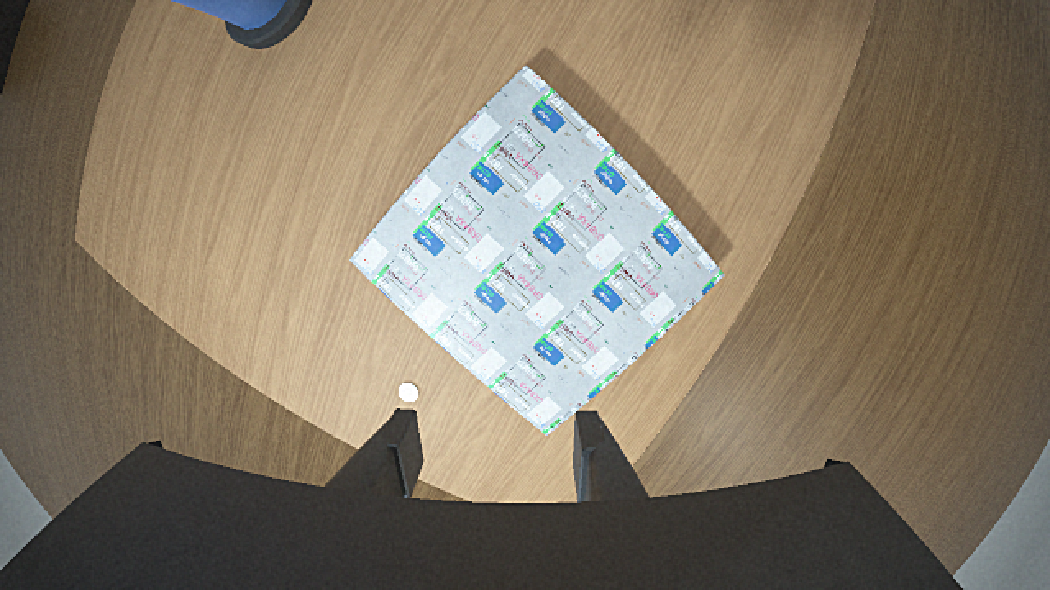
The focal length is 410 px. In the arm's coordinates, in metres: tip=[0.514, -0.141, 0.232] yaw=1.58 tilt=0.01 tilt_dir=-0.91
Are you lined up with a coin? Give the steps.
Coin: at (409, 392)
Going straight down, the gripper lands at: (519, 279)
Error right in the image: about -0.098 m
Error up in the image: about -0.107 m
Image right, in the arm's axes = (cos(yaw), sin(yaw)) = (cos(1.58), sin(1.58)) = (-0.009, 1.000)
Image up, in the arm's axes = (-sin(yaw), cos(yaw)) = (-1.000, -0.009)
Move = error right * image right + error up * image up = -0.098 * (-0.009, 1.000) + (-0.107) * (-1.000, -0.009) = (0.108, -0.097) m
Target = tip + move = (0.514, -0.141) + (0.108, -0.097) = (0.622, -0.238) m
Length of the move = sqrt(0.108^2 + (-0.097)^2) = 0.145 m
Lined up (within 0.02 m)? 0.145 >= 0.02, so no
